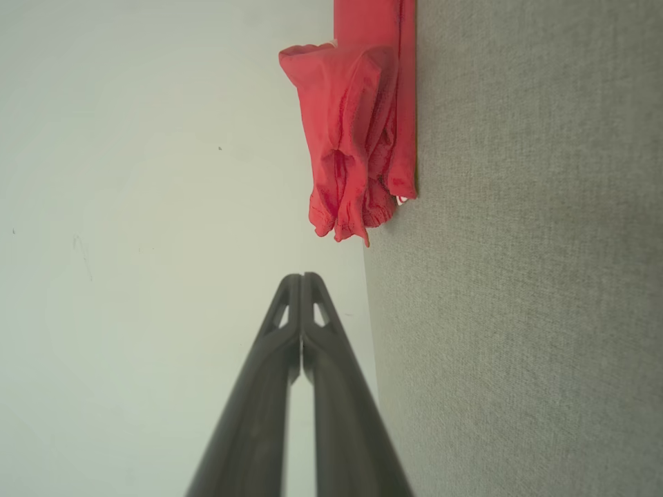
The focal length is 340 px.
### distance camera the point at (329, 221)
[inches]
Close to 10.4 in.

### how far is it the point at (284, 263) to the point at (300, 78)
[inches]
approx 15.7 in

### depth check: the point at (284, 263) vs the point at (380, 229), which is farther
The point at (284, 263), by depth.

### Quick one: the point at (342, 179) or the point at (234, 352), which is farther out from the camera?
Farther: the point at (234, 352)

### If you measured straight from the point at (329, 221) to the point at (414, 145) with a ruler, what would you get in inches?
It's about 3.2 in.

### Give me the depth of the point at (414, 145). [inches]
It's roughly 9.0 in from the lens.

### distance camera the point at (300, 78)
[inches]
It's about 9.1 in away.

